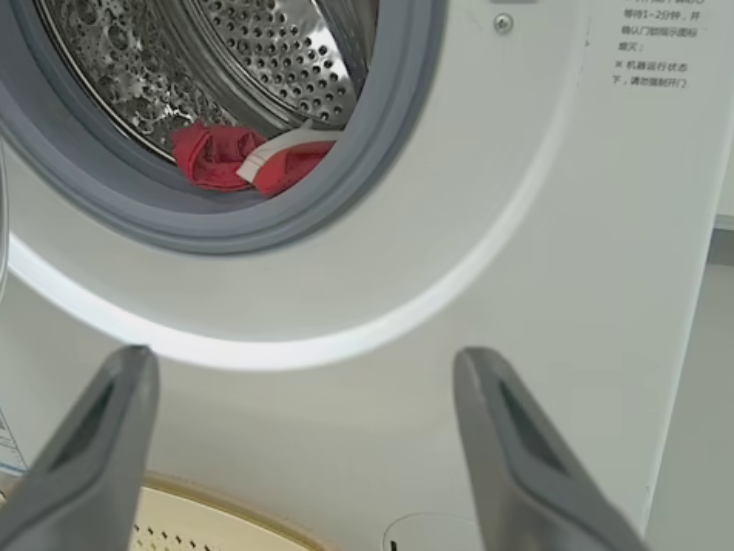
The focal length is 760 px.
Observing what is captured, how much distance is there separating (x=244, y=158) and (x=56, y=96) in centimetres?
13.2

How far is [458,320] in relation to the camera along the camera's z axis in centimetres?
39.6

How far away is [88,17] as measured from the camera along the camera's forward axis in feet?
1.72

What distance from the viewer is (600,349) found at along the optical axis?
0.38 m

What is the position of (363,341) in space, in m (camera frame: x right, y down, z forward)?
(-0.004, 0.038, 0.430)

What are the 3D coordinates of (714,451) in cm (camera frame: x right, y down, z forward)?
(30.9, 15.9, 70.5)

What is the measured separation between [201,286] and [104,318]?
0.265 feet

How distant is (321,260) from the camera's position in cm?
43.0

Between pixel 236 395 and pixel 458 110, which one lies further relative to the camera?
pixel 236 395

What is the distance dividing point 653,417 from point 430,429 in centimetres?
11.7

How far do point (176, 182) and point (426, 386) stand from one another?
21.3 cm

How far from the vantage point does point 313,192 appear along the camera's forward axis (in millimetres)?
407

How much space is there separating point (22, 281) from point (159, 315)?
0.10m

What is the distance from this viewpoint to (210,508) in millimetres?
472

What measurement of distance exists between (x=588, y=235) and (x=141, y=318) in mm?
286

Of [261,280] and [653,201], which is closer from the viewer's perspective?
[653,201]

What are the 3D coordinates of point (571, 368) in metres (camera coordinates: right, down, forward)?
(0.100, 0.047, 0.391)

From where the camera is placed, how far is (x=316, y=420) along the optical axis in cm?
46.6

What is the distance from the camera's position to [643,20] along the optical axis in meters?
0.31

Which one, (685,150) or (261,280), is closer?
(685,150)

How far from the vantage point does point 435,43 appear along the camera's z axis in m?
0.35
